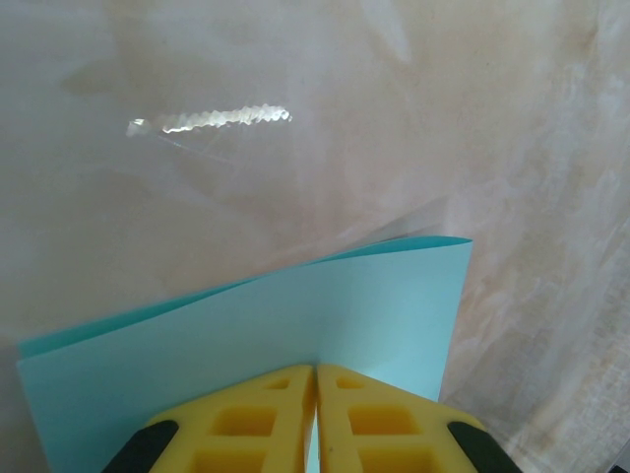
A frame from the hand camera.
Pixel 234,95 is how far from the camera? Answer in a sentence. Pixel 234,95 sits 0.063 m from the camera.
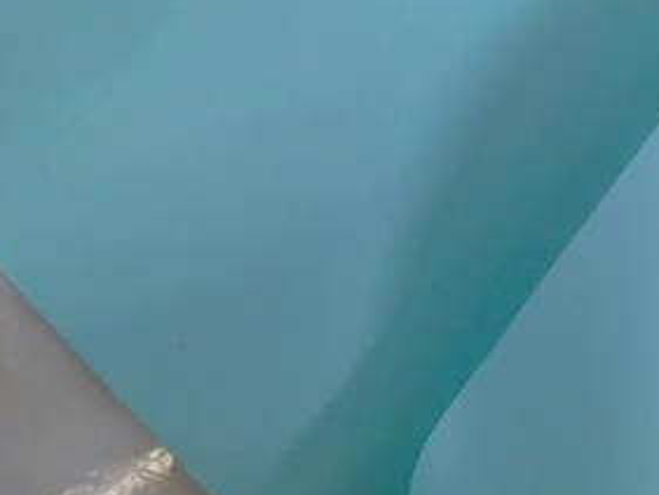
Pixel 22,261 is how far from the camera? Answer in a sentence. Pixel 22,261 sits 0.114 m from the camera.
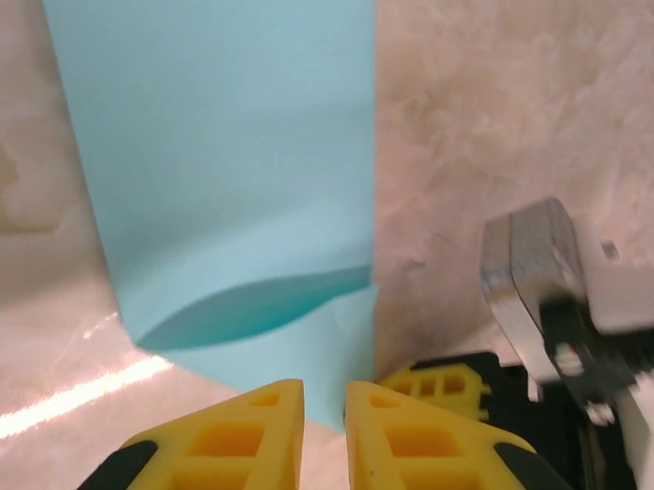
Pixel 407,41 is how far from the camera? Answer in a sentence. Pixel 407,41 sits 0.160 m from the camera.
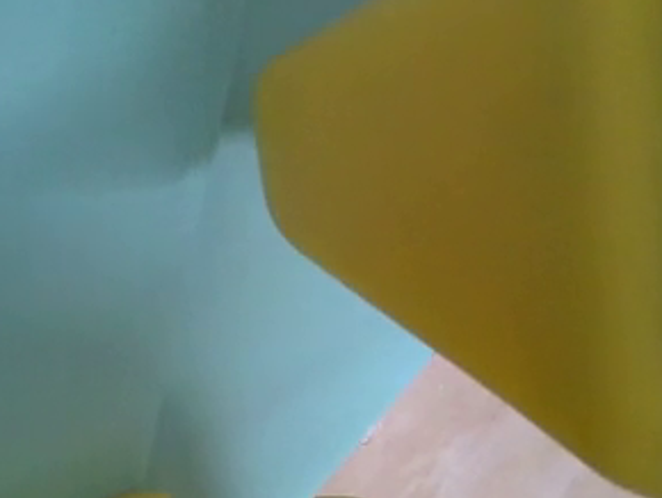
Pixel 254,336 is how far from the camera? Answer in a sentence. Pixel 254,336 sits 0.102 m from the camera.
